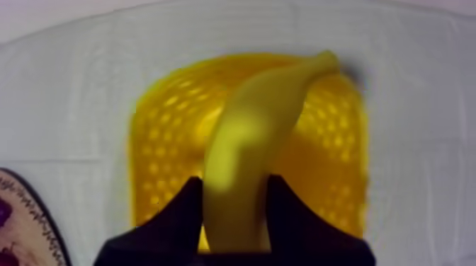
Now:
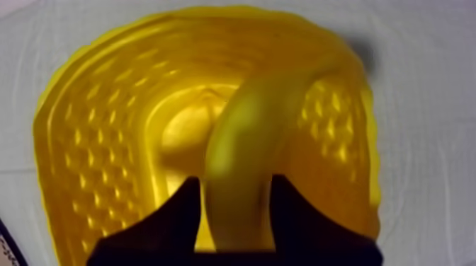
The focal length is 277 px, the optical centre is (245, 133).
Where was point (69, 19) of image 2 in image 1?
[129, 37]
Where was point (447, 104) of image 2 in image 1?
[431, 126]
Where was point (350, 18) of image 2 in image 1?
[356, 56]
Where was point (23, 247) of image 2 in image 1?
[64, 228]
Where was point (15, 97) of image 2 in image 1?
[73, 97]
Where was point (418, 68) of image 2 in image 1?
[409, 97]
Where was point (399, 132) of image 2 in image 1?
[390, 146]
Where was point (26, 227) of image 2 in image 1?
[71, 210]
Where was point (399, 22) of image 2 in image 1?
[395, 60]
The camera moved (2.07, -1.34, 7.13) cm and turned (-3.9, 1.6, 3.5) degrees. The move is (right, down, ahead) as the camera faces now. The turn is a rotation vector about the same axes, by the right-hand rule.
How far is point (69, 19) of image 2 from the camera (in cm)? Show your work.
In image 1: (129, 37)
Lens distortion: too large to triangulate
Estimated depth ≈ 22.6 cm
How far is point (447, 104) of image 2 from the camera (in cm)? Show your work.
In image 1: (431, 126)
Lens distortion: too large to triangulate
Estimated depth ≈ 21.9 cm
